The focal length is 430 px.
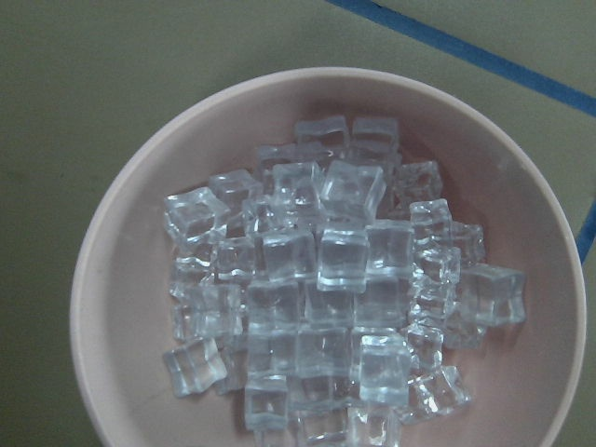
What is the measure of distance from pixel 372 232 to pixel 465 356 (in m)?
0.087

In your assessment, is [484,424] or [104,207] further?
[484,424]

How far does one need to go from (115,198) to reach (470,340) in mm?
179

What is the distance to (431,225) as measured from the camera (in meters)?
0.206

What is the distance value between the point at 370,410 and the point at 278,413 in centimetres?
4.6

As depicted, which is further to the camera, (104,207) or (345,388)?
(345,388)

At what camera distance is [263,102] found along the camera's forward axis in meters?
0.176

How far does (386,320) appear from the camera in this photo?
209 mm

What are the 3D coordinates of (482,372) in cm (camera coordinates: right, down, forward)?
(9.2, 7.5, 21.5)

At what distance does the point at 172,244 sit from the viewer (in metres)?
0.217

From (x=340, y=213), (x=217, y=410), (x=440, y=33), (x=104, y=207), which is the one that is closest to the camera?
(x=104, y=207)

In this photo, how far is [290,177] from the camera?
200 mm

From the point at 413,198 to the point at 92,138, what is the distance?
192 millimetres

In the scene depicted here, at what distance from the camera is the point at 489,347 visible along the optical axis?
8.49 inches

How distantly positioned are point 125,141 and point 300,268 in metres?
0.139

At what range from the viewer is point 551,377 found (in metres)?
0.179

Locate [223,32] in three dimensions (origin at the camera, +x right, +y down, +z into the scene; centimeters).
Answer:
(-4.5, -11.3, 25.5)

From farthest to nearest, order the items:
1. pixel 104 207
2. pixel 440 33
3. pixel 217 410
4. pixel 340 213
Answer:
pixel 440 33
pixel 217 410
pixel 340 213
pixel 104 207

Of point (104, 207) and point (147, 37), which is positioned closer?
point (104, 207)

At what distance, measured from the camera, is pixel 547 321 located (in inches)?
7.25

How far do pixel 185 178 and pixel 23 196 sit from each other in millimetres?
130

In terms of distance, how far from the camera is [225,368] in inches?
8.75

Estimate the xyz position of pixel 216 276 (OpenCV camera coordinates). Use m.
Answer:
(-0.042, 0.027, 0.218)
